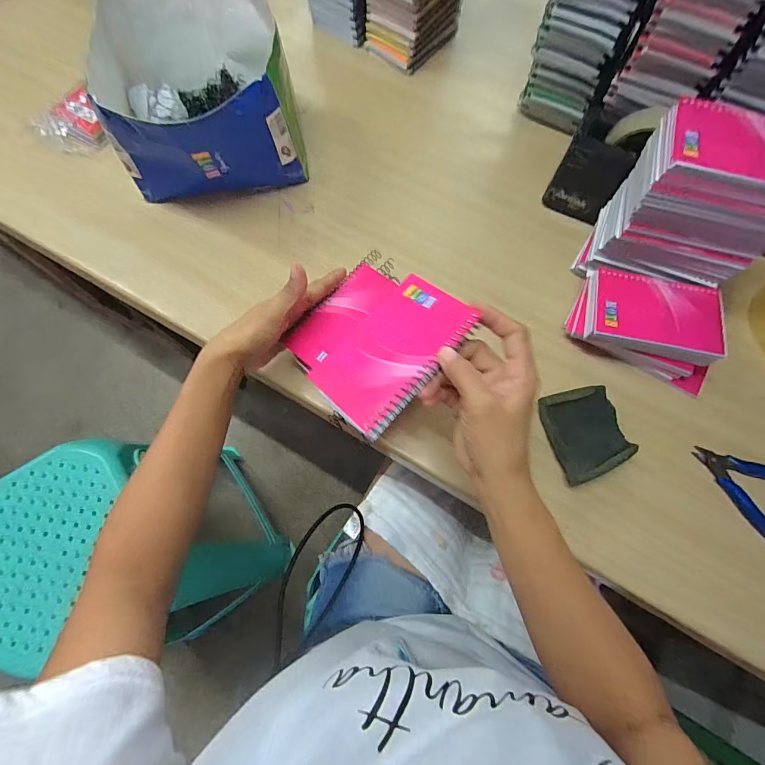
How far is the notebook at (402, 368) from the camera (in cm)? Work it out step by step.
Endpoints: (445, 292), (336, 411)
Actual size ≈ 13.3 cm
Size in the image = √((445 − 336)² + (411 − 292)²) = 161 px
Focal length ≈ 390 px
Depth = focal length × actual size ÷ size in the image = 390 × 13.3 ÷ 161 = 32.2 cm
